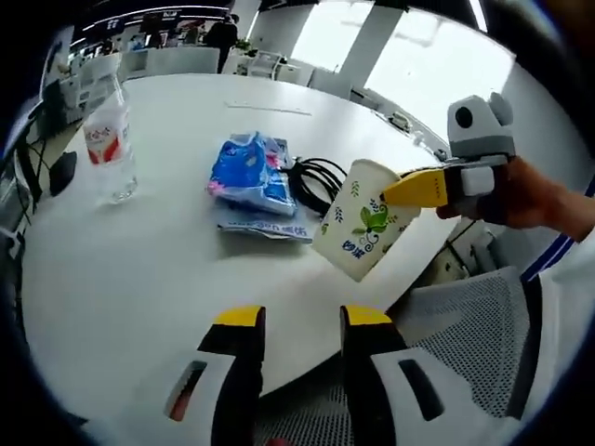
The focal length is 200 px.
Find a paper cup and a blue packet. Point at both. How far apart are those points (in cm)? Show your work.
Paper cup: pixel (360, 228), depth: about 14.2 cm
Blue packet: pixel (246, 177), depth: about 22.9 cm
Difference in the image plane: about 12.6 cm
Depth difference = 22.9 - 14.2 = 8.7 cm
Distance = sqrt(difference in the image plane^2 + depth difference^2) = sqrt(12.6^2 + 8.7^2) = 15.3 cm
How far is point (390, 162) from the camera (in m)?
0.580
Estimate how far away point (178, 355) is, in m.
0.105
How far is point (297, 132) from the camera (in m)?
0.447
